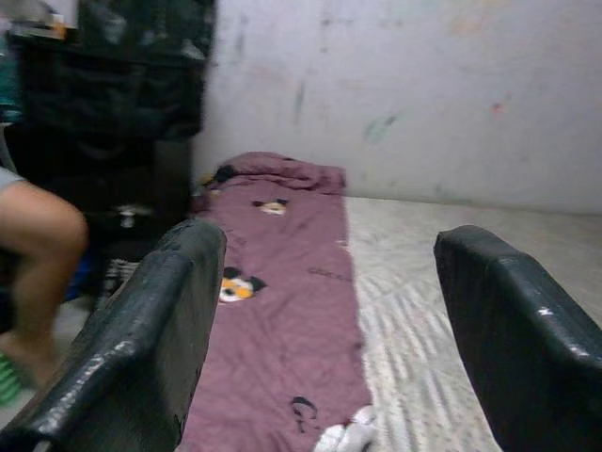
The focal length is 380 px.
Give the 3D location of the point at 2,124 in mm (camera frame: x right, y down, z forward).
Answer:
(-778, -258, 987)

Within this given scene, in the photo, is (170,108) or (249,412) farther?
(170,108)

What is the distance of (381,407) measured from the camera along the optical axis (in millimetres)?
565

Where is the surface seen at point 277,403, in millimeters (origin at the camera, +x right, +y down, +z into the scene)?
(-35, 253, 536)

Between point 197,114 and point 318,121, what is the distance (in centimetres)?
43.3

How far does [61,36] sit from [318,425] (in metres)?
1.31

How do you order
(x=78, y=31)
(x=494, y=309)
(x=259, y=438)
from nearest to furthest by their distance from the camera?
(x=494, y=309), (x=259, y=438), (x=78, y=31)

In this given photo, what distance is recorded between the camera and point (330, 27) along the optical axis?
3.934 feet

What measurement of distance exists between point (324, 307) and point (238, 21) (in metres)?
0.95

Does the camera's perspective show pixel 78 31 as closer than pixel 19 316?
No

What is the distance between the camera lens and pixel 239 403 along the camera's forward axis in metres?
0.53

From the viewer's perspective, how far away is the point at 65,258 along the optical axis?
845mm

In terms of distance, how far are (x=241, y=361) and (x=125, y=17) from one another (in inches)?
43.52

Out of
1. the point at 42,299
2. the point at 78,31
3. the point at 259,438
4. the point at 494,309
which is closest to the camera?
the point at 494,309

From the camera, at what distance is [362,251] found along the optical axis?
3.252 ft

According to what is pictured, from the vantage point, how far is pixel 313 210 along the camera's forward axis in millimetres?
1152

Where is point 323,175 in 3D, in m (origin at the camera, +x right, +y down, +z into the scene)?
(0.072, -0.162, 1.286)

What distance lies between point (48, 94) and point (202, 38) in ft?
1.60

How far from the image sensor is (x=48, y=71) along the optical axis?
2.957 feet

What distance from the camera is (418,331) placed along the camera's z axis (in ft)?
2.38

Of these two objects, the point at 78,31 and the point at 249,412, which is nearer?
the point at 249,412

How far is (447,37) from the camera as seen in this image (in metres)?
1.20

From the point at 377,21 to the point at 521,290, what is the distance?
1310mm
